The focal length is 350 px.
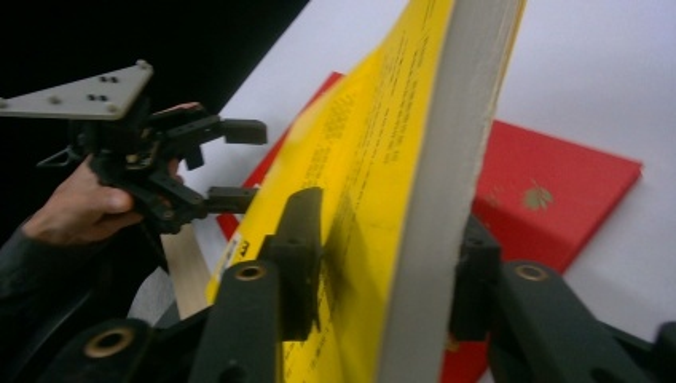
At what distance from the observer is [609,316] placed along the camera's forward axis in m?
0.128

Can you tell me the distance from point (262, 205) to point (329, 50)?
0.207 m

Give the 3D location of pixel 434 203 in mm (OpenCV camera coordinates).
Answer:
(19, 2, 68)

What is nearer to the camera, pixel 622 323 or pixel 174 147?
pixel 622 323

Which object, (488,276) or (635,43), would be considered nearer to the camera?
(488,276)

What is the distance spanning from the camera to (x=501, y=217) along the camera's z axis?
160mm

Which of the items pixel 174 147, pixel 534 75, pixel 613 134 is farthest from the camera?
pixel 174 147

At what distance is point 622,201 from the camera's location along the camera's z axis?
14.2cm

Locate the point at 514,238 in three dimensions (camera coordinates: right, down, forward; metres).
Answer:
(0.078, 0.021, 0.153)

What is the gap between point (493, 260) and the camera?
0.072 m

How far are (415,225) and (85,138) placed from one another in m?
0.253

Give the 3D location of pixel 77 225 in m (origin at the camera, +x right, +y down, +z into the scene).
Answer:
(-0.204, 0.027, 0.270)

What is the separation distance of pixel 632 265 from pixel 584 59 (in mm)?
112

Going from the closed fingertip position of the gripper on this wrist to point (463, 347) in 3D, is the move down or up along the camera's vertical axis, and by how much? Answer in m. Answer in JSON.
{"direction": "down", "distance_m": 0.059}

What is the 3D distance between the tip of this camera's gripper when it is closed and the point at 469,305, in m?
0.046

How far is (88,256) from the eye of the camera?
1.053 feet

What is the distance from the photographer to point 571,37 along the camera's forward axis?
0.193m

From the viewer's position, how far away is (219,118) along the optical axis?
12.24 inches

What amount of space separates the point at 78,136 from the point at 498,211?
0.266 m

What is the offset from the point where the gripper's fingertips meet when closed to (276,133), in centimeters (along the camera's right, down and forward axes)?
(-7.0, -6.6, 23.9)

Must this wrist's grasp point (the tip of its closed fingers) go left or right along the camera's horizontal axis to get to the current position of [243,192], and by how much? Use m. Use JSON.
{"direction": "left", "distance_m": 0.080}

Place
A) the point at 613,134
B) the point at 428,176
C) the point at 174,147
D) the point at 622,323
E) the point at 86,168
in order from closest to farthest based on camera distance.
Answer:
1. the point at 428,176
2. the point at 622,323
3. the point at 613,134
4. the point at 86,168
5. the point at 174,147

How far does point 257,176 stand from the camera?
13.06 inches

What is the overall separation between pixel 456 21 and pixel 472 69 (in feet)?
0.041

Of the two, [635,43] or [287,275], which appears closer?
[287,275]

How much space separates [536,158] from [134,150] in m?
0.262

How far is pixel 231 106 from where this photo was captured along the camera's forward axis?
0.459m
